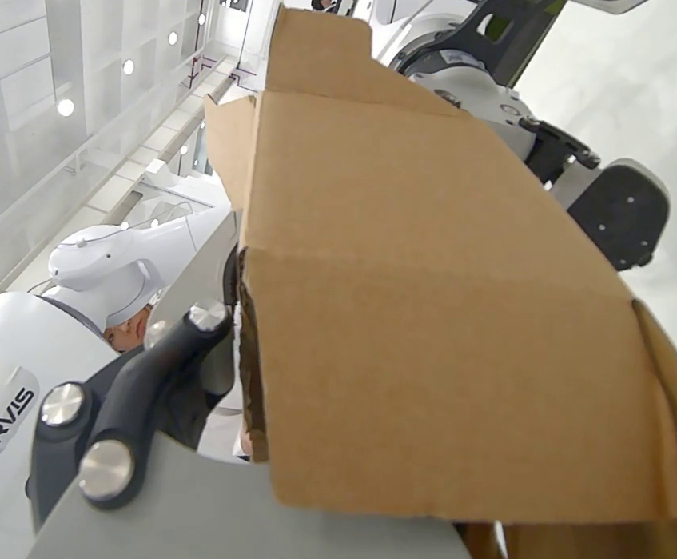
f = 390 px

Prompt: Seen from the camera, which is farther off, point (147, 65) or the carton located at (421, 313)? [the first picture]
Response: point (147, 65)

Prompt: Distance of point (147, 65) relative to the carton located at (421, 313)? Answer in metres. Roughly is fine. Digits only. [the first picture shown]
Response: 6.8

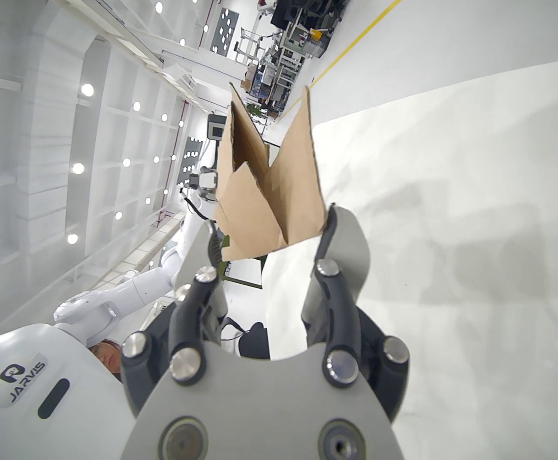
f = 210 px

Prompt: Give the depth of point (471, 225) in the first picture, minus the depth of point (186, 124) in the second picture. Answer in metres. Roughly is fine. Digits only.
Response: -6.2

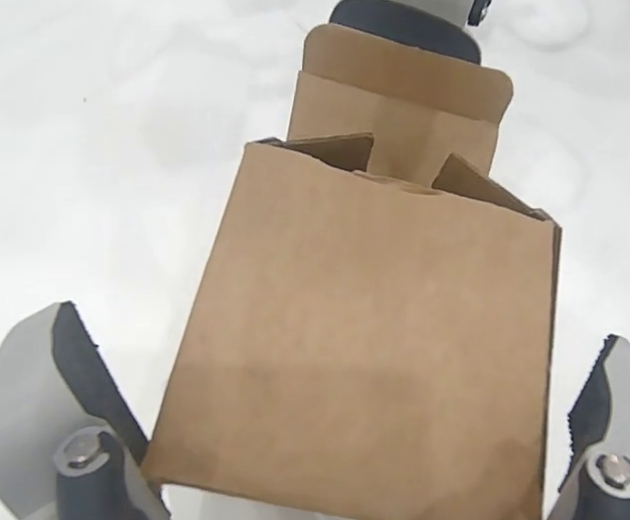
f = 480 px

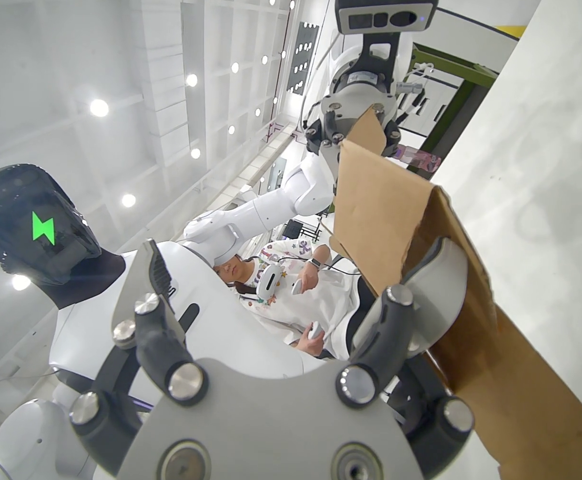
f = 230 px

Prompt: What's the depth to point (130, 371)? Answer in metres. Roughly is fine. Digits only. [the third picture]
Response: 0.2

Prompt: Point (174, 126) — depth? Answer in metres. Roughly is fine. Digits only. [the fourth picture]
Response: 4.3

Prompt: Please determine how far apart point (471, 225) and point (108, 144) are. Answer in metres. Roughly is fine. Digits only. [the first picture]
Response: 6.4

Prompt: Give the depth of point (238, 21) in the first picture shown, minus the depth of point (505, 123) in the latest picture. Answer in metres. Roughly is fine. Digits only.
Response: 5.1

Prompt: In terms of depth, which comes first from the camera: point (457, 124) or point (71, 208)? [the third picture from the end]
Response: point (457, 124)

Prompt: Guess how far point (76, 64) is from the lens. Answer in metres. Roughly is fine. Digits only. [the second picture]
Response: 3.3

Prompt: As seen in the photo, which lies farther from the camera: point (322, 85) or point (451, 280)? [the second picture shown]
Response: point (322, 85)

